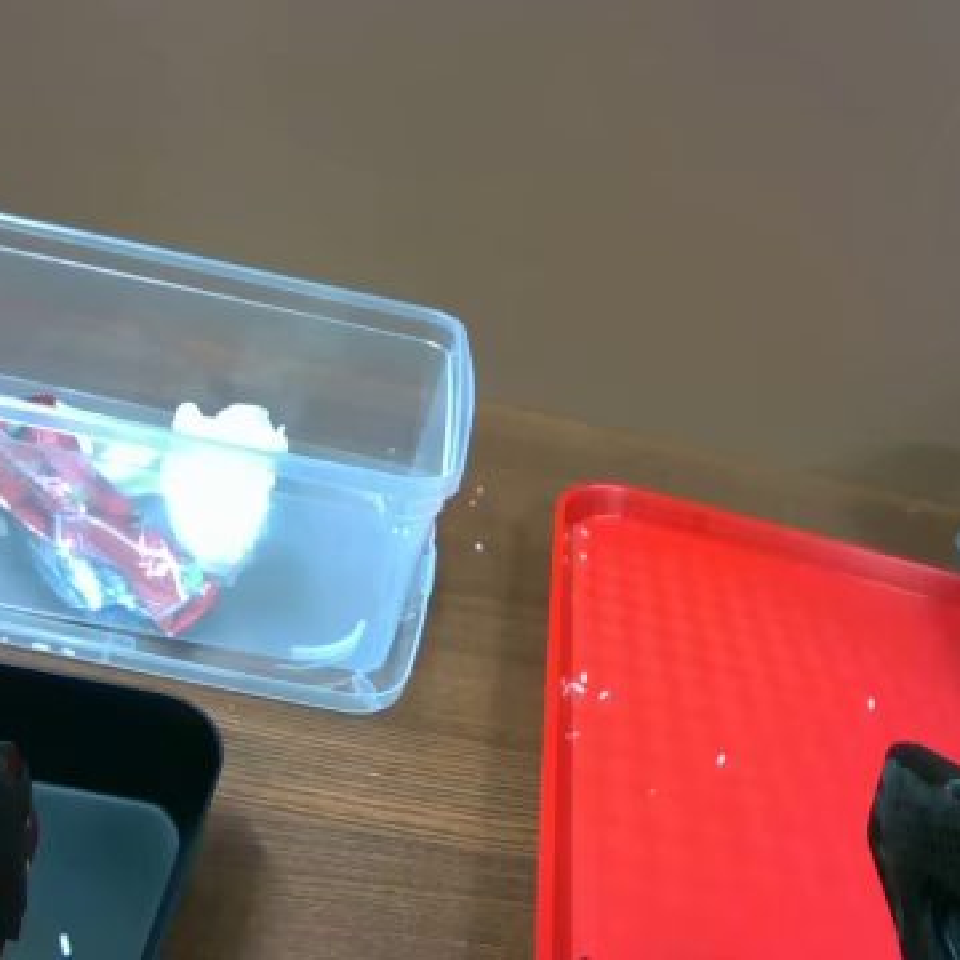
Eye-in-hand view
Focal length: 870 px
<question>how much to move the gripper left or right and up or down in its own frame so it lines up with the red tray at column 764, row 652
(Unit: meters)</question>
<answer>It's 0.152 m right and 0.193 m down in the gripper's frame.</answer>
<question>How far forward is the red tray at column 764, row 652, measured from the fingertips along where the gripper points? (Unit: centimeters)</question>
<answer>About 27.9 cm along the axis.</answer>
